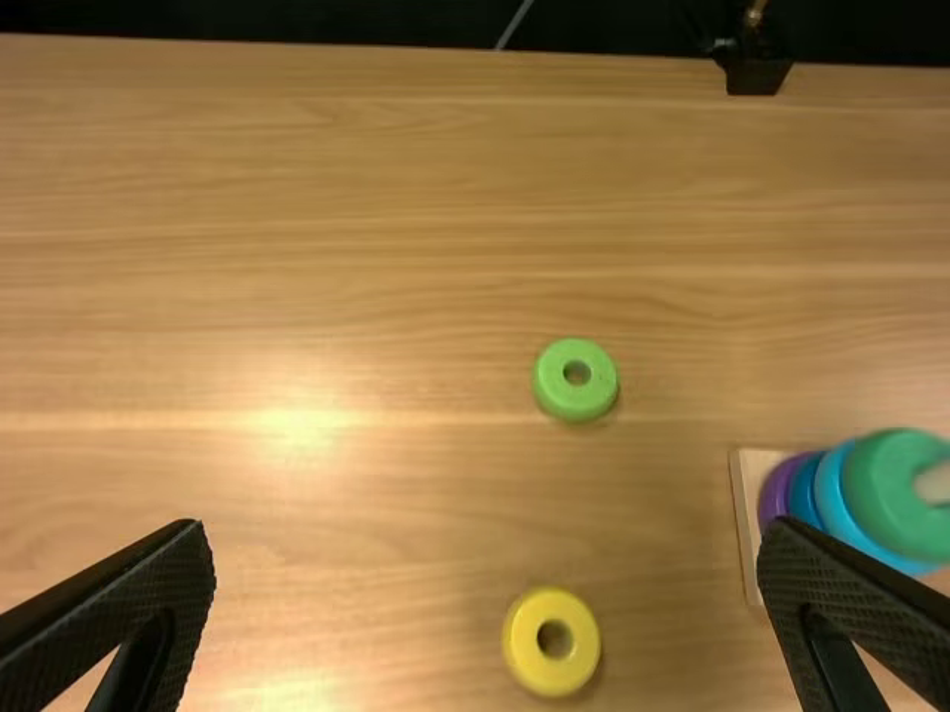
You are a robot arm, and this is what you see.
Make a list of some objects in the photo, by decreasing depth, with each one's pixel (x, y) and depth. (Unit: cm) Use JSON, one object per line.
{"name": "green ring", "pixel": [566, 401], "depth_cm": 34.0}
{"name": "yellow ring", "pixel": [542, 674], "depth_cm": 27.2}
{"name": "green ring", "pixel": [879, 473], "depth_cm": 24.4}
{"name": "ring stacking toy", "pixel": [880, 494], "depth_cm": 24.1}

